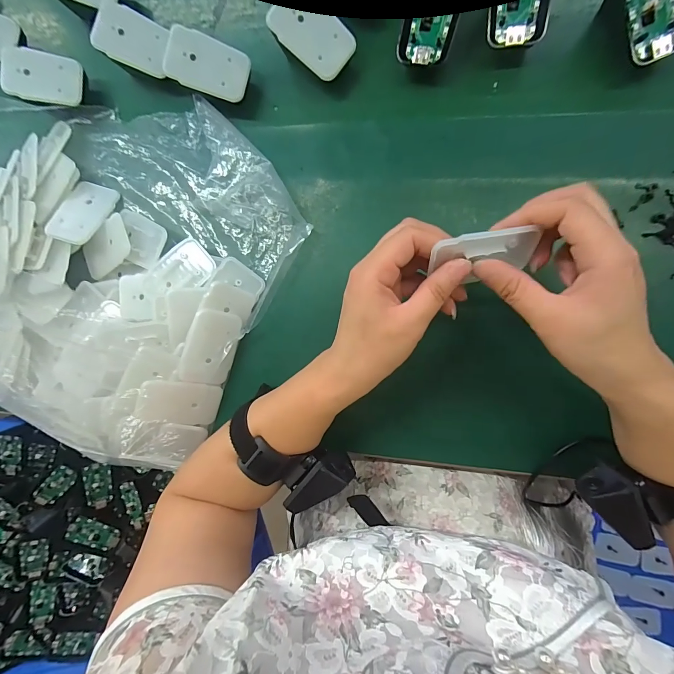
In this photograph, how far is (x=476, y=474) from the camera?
32.8 cm

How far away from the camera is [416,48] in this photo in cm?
28.3

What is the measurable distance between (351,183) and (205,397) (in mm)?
237

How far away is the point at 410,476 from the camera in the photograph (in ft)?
1.093

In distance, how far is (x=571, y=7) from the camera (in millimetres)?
280

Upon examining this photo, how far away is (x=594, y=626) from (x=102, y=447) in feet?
1.275

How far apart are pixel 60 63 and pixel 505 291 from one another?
1.432 ft

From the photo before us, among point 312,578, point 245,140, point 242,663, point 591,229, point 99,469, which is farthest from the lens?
point 99,469

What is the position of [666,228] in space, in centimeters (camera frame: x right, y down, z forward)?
(25.4, -8.3, 26.2)

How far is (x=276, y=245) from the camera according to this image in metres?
0.322

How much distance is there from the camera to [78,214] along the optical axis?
0.327 metres

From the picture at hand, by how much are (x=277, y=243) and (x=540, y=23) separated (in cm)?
26.3

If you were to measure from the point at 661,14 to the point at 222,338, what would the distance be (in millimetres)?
412

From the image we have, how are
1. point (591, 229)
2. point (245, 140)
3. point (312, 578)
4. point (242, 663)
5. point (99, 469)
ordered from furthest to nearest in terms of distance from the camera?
point (99, 469), point (245, 140), point (312, 578), point (591, 229), point (242, 663)

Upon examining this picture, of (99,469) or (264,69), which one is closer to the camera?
(264,69)

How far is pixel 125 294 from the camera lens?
1.061 ft

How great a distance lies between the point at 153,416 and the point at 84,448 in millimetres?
85

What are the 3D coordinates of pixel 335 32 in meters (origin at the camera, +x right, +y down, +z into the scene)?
(-0.001, -0.247, 0.287)

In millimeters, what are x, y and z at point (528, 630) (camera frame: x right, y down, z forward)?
(108, 166, 186)

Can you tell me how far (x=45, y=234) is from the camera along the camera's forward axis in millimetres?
323

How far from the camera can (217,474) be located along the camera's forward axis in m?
0.267

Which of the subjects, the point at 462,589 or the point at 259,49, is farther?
the point at 259,49

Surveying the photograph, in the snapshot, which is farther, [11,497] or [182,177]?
[11,497]
